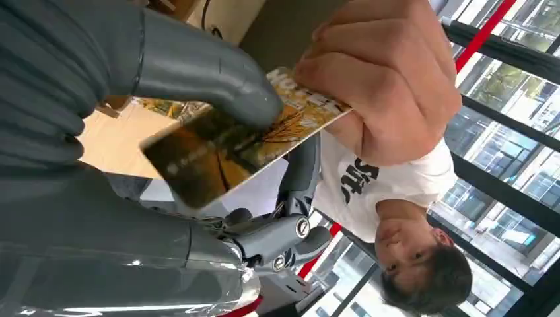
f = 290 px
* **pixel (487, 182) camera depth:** 2.80 meters
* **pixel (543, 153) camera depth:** 2.67 meters
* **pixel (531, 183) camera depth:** 2.69 meters
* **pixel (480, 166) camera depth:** 2.93 meters
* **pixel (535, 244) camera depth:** 2.64 meters
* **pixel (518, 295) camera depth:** 2.66 meters
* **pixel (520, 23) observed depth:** 2.84 meters
